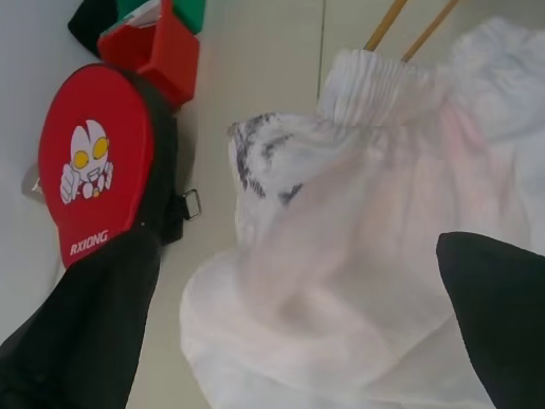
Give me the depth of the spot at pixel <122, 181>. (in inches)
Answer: 17.1 in.
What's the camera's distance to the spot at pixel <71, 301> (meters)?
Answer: 0.066 m.
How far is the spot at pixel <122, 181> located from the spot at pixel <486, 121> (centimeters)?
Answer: 33.7 cm.
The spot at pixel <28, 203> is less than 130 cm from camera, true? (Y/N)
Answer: Y.
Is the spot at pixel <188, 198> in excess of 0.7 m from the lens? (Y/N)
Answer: N.
